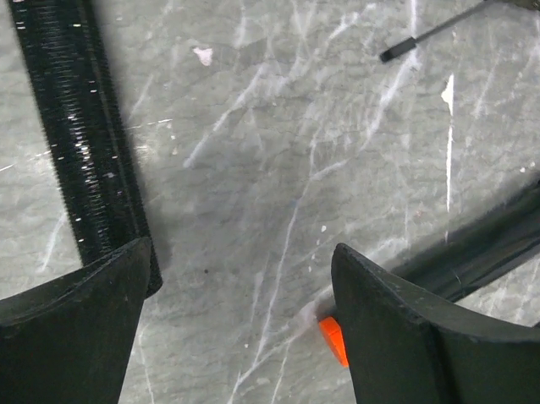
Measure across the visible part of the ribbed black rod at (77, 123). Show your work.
True span ≈ 3.7 cm
Opposite edges: (45, 133), (119, 112)
Span in the image = sqrt((119 - 45)^2 + (133 - 112)^2) = 77 px
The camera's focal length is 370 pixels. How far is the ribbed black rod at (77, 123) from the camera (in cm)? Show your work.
Depth = focal length * true span / span in the image = 370 * 3.7 / 77 = 17.8 cm
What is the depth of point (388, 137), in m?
0.257
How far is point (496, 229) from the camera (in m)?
0.251
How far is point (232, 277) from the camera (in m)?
0.240
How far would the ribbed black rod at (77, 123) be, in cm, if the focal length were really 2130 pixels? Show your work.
Depth = focal length * true span / span in the image = 2130 * 3.7 / 77 = 102.4 cm
